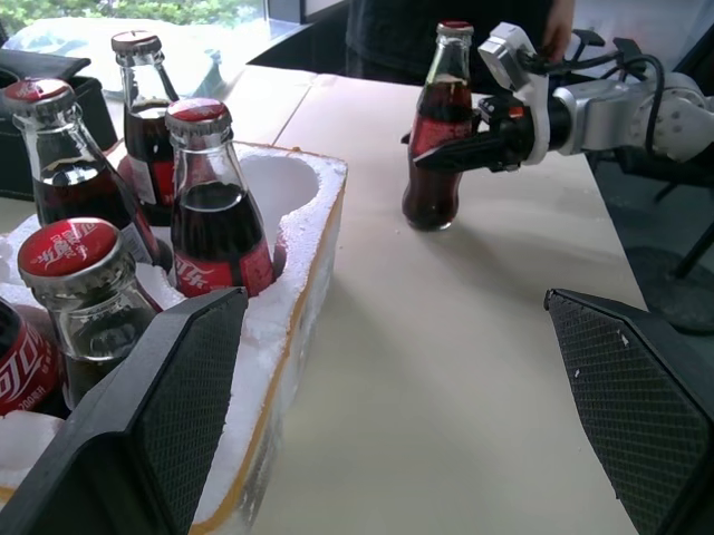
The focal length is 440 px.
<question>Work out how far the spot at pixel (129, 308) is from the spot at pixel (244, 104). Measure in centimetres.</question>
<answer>approx. 52.4 centimetres</answer>
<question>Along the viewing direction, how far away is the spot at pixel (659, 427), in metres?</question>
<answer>approx. 0.065 metres</answer>
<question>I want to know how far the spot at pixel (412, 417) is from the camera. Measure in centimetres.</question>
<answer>approx. 28.2 centimetres</answer>
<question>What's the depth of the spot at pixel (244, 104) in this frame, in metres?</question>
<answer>approx. 0.604 metres</answer>
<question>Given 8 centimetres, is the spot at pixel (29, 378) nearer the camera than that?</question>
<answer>no</answer>
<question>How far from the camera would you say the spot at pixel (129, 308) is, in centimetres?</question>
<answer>approx. 14.7 centimetres</answer>
